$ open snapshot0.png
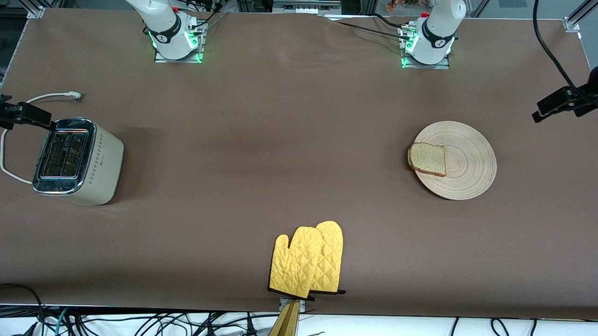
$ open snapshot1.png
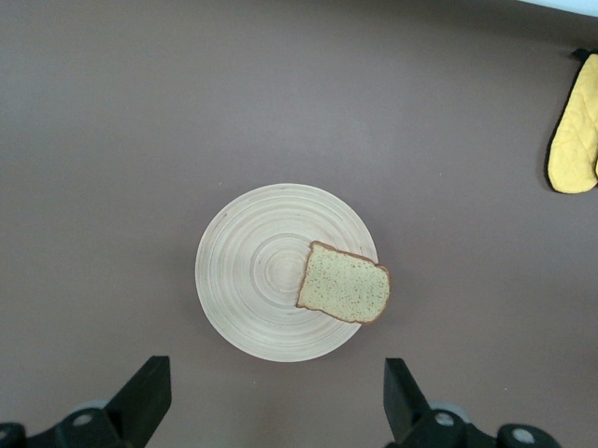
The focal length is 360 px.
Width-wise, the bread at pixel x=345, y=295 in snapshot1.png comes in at 14 centimetres.
